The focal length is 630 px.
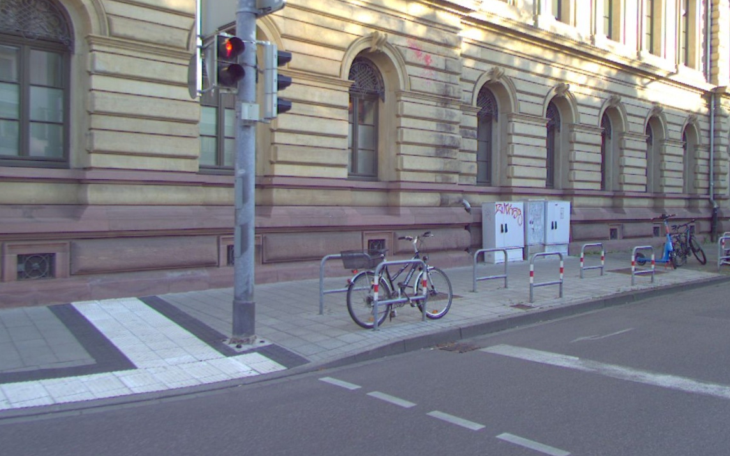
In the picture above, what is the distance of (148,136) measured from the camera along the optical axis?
926 centimetres

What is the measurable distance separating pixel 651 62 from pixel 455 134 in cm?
1023

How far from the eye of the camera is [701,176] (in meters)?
24.2

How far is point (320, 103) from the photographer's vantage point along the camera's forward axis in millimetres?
11487

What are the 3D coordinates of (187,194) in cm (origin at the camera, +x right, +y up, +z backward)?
(-275, 50, -973)

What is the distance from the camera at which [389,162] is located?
13205mm

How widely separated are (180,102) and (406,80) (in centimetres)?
509

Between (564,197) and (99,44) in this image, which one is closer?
(99,44)

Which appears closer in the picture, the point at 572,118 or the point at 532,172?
the point at 532,172

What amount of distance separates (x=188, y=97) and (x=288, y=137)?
6.43ft

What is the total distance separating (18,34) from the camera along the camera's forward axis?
336 inches

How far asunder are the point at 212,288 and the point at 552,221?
9.69 metres

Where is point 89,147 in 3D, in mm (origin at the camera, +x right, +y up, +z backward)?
(-3902, 1095, -8795)

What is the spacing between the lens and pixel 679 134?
22607mm

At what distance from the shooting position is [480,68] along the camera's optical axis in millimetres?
15072

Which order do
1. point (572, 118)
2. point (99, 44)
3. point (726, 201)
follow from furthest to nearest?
1. point (726, 201)
2. point (572, 118)
3. point (99, 44)

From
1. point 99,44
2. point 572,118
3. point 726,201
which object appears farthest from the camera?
point 726,201

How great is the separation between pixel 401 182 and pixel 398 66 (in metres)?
2.29

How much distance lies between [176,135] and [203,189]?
0.90m

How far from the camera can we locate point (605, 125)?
19045 mm

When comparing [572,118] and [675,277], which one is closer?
[675,277]

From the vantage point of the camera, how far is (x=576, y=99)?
59.2 ft

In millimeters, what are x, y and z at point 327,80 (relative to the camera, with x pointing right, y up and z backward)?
(-689, 2618, -11571)
